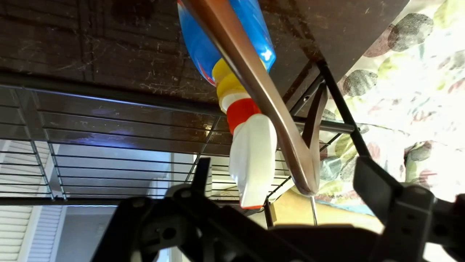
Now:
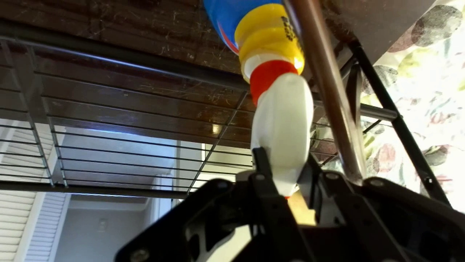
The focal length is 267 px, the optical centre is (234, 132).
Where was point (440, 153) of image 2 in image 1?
[424, 149]
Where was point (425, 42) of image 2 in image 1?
[400, 47]
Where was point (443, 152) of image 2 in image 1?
[427, 148]
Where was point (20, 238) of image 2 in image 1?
[20, 246]
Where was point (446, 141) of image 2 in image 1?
[430, 136]
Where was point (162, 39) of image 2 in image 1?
[148, 65]
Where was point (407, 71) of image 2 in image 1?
[386, 74]
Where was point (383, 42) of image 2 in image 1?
[347, 59]
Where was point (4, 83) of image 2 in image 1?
[12, 118]
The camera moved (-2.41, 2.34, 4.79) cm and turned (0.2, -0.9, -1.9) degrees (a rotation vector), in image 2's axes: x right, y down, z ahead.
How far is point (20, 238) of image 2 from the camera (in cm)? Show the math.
Match in image 1: (20, 246)
Lens distortion: small
Corrected for the turn = (20, 246) rotated by (-0.2, 0.9, 1.9) degrees = (23, 239)
Parallax in x = 23 - 20 = 3 px, too small to triangulate
Estimated depth: about 137.4 cm
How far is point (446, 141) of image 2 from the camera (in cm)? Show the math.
Match in image 1: (430, 136)
Lens distortion: small
Corrected for the turn = (430, 136) rotated by (-0.2, 0.9, 1.9) degrees = (436, 144)
Parallax in x = 436 - 446 = -10 px
Pixels from centre = 436 - 234 = 202 px
Depth = (focal length * move right - pixels from centre * move ahead) / parallax = (267 * (-2.41) - 202 * 4.79) / (-10) = (-643.47 - 967.58) / (-10) = -1611.05 / (-10) = 161.1 cm
